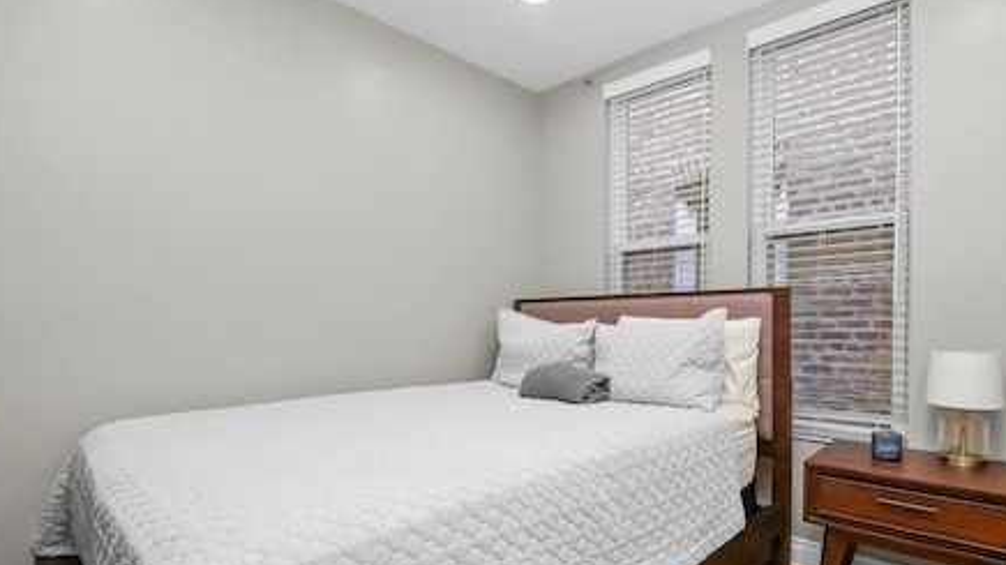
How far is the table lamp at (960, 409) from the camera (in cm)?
187.0
